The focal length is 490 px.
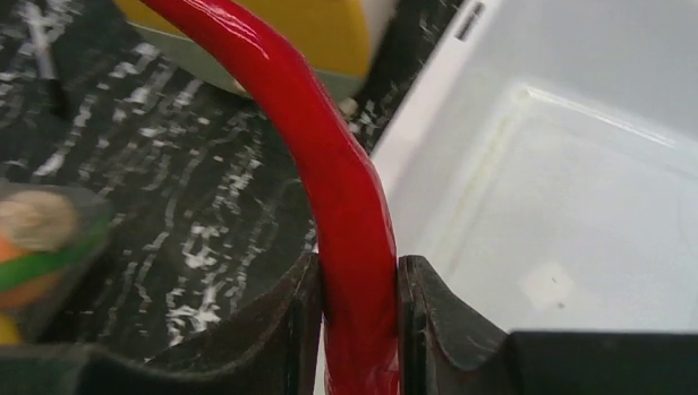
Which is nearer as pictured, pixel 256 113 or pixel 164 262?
pixel 164 262

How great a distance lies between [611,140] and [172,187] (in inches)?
16.44

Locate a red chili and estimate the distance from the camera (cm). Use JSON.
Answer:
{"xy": [329, 156], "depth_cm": 12.0}

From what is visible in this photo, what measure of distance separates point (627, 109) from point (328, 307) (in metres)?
0.422

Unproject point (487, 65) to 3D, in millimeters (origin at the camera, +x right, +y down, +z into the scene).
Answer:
(112, -106, 387)

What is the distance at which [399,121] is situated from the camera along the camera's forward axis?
314 mm

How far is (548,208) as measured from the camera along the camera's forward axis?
42.5 cm

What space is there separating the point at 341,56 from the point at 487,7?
112 mm

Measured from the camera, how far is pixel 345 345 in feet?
0.448

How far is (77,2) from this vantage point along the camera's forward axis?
594 mm

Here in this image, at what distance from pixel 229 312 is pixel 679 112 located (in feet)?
1.418

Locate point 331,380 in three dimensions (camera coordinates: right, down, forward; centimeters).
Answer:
(-0.5, 5.5, 14.7)

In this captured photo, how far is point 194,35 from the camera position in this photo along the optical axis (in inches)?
4.49

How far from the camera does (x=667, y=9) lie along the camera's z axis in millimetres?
349

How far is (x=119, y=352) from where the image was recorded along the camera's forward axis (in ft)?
1.390

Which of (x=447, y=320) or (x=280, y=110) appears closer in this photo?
(x=447, y=320)

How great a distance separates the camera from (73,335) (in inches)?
17.09

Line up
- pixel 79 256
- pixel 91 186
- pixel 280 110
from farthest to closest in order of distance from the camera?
pixel 91 186, pixel 79 256, pixel 280 110
